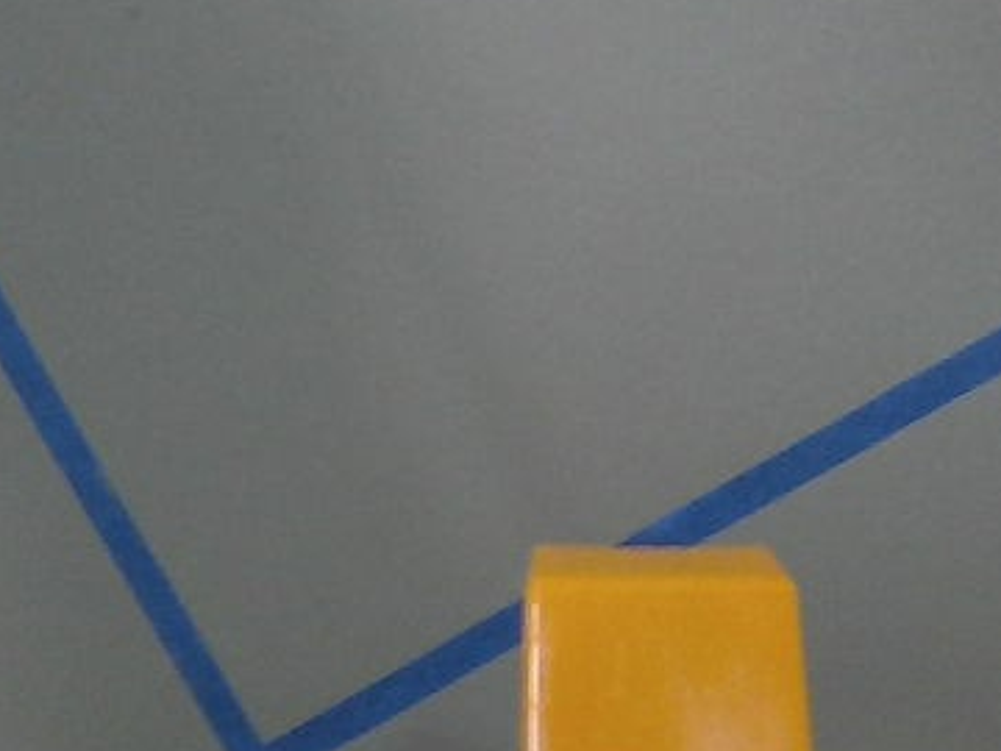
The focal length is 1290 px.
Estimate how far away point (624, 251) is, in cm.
32.3
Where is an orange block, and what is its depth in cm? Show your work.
Position in the image: (668, 732)
Edge pixels: (524, 731), (807, 731)
Apparent size = 807 - 524 = 283 px
Physical size ≈ 3.0 cm
Distance from the camera = focal length * physical size / apparent size = 1290 * 3.0 / 283 = 13.7 cm
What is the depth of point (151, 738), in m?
0.333
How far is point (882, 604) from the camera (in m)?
0.314
